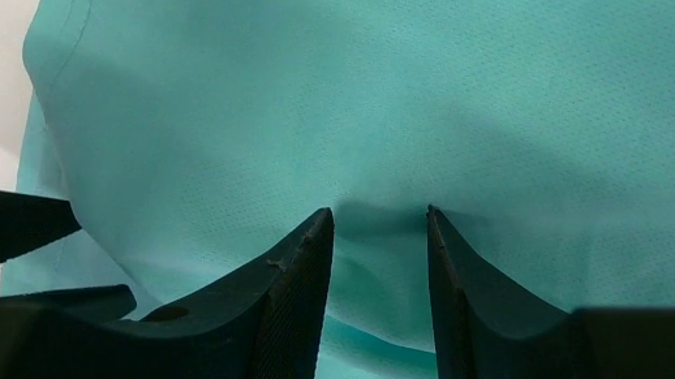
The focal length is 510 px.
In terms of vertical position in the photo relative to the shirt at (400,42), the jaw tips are further down.
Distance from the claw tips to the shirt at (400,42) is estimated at 5.1cm.
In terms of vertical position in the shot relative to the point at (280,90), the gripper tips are further down.
